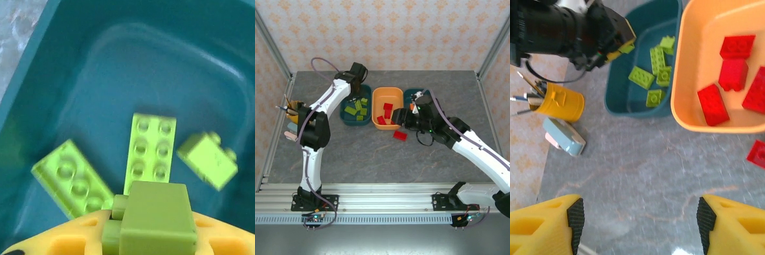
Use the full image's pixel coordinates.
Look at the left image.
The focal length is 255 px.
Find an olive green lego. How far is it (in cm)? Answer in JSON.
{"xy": [157, 222], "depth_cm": 6.7}
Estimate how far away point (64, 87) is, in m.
0.18
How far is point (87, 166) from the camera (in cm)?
17.3
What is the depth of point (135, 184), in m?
0.09
